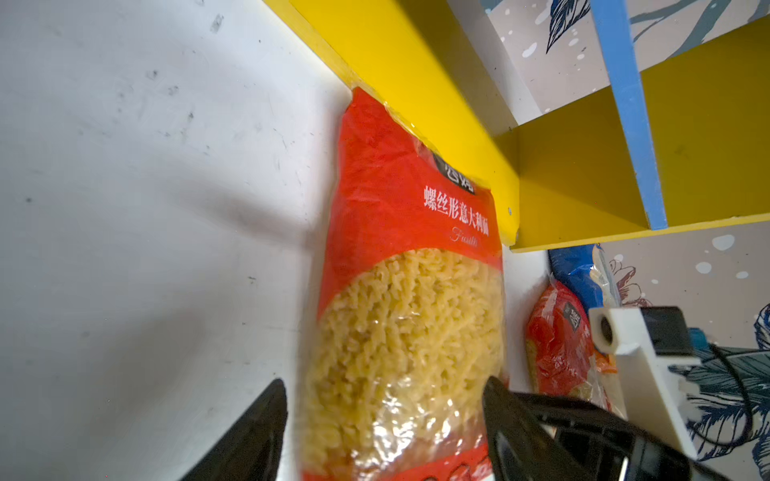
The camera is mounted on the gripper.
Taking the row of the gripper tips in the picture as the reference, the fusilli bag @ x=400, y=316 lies above it.
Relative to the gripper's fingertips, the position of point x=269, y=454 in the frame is lower.
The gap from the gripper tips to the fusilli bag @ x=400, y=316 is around 47 millimetres.
